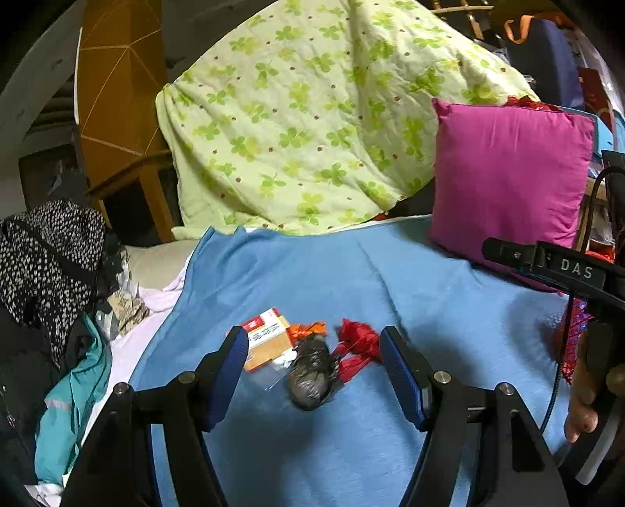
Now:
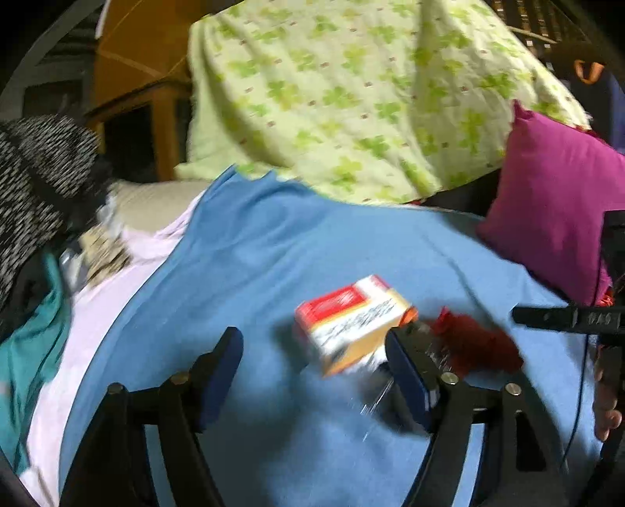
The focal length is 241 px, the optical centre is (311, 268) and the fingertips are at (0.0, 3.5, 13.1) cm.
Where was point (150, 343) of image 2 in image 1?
[164, 366]
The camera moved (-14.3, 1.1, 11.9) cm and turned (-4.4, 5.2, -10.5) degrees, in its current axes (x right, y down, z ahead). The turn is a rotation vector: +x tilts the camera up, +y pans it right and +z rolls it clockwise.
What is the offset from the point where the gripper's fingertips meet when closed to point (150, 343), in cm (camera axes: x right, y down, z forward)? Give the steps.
Match in image 1: (164, 366)
Lens distortion: too large to triangulate
Depth: about 22.7 cm
Right of the camera: about -19.1 cm
Down from the camera: about 8.9 cm
Offset = (right, down, depth) - fingertips = (-19.1, 8.9, 22.7) - (0.0, 3.5, 13.1) = (-19.1, 5.4, 9.6) cm
Between the fingers? no
